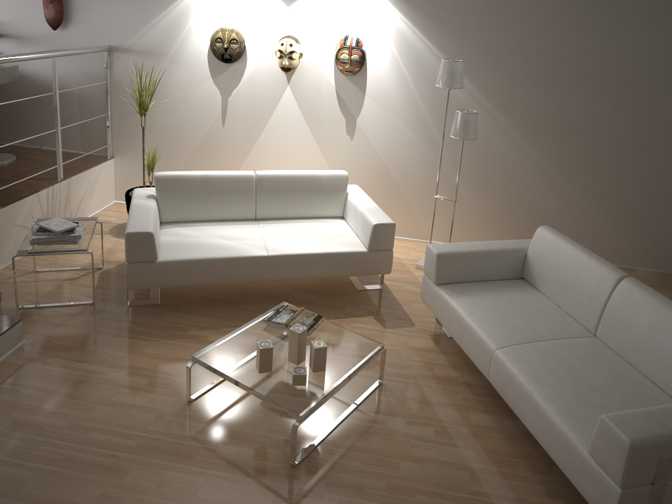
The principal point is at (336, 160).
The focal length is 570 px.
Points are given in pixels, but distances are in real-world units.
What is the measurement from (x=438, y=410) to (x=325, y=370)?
0.66m

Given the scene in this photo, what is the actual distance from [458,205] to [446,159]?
428mm

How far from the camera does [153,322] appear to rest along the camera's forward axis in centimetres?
360

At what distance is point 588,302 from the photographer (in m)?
3.11

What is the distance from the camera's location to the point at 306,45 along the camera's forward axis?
16.2 feet

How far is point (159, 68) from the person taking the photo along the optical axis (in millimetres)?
5201

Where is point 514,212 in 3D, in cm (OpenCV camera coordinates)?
(154, 45, 498)

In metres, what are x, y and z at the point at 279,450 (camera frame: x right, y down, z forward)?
(-0.26, 1.34, 2.64)

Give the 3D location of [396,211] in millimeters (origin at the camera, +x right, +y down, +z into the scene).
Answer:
(545, 463, 5158)

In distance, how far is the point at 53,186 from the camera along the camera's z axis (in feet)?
15.2

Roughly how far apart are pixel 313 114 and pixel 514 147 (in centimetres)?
175

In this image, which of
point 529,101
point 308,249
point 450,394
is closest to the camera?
point 450,394

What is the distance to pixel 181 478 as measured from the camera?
245cm

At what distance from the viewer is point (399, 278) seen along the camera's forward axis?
4428 millimetres

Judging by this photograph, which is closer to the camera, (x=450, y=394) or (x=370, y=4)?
(x=450, y=394)

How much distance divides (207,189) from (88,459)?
2012 mm

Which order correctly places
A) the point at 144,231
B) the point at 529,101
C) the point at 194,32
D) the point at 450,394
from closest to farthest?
1. the point at 450,394
2. the point at 144,231
3. the point at 529,101
4. the point at 194,32

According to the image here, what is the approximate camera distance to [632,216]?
4.82 metres

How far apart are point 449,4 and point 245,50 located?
1.78 meters

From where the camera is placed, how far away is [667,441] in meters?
2.07

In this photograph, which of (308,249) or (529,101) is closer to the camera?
(308,249)

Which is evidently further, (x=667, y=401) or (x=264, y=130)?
(x=264, y=130)

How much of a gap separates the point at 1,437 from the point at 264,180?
2.27 meters
